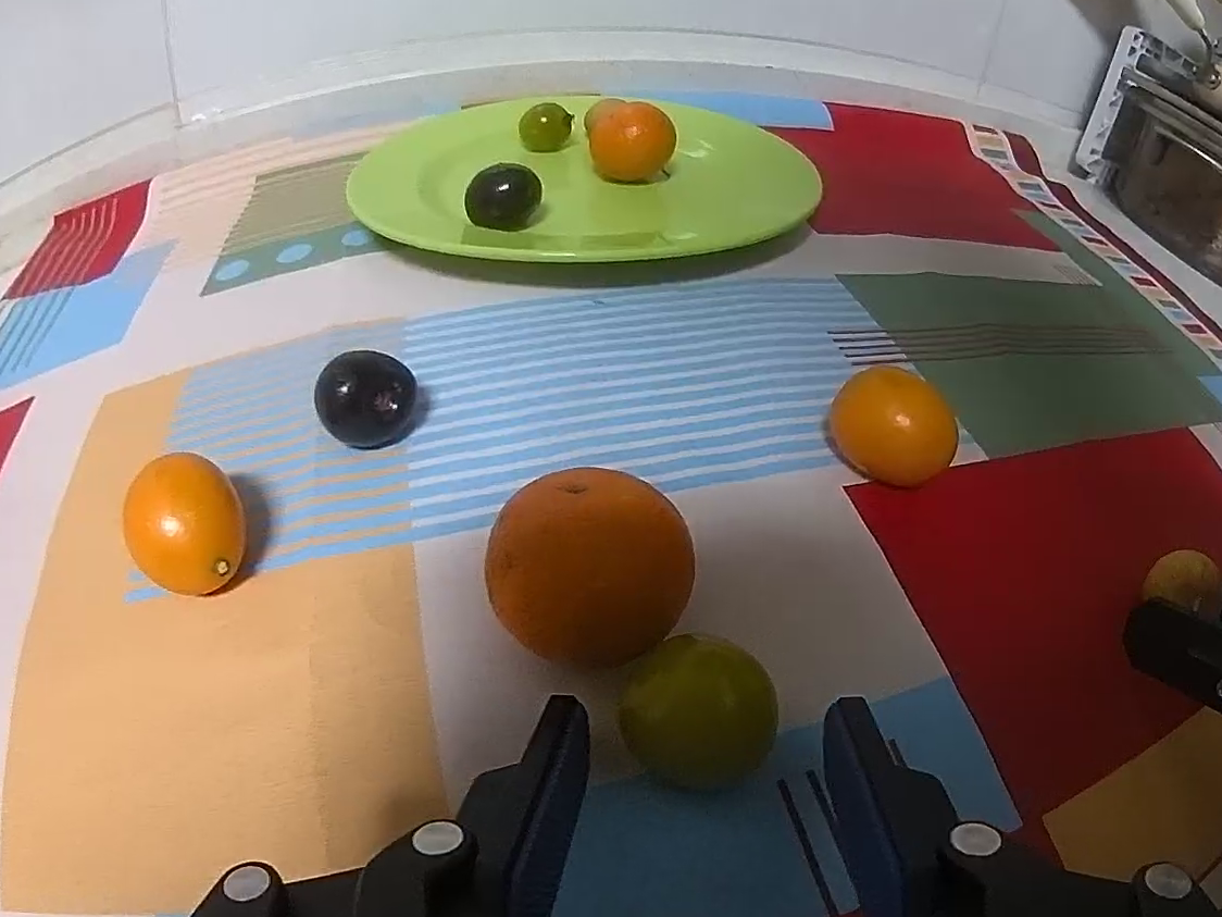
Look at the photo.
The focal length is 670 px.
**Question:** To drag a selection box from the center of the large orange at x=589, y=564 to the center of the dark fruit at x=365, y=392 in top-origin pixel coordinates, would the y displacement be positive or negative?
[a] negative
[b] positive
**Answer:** a

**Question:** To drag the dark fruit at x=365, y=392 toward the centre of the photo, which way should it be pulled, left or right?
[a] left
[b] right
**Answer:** b

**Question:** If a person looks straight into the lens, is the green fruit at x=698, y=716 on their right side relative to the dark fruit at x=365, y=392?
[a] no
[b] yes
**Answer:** a

